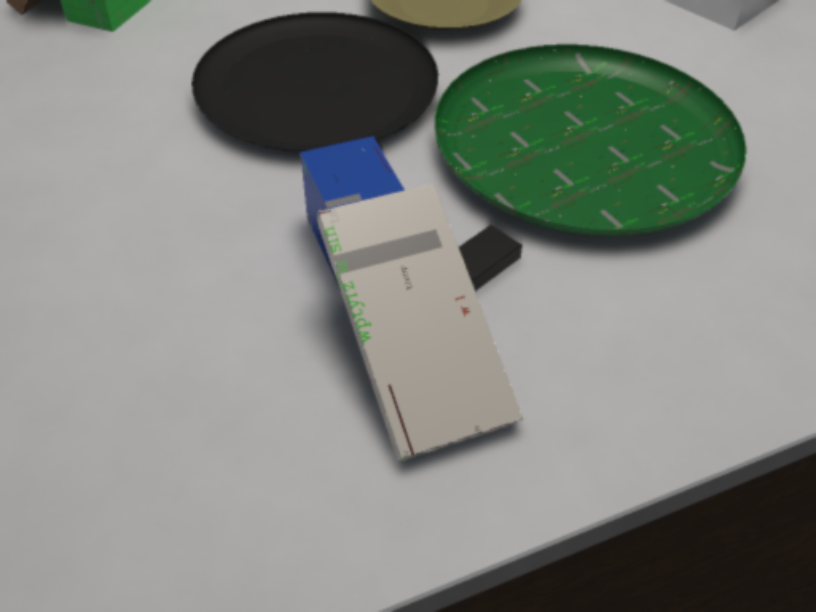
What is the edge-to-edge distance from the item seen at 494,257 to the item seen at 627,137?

1.8 cm

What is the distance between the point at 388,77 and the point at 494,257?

28.1 cm

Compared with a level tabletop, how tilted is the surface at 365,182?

0°

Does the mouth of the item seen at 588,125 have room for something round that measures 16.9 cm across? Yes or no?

Yes

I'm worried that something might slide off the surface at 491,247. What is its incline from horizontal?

0°

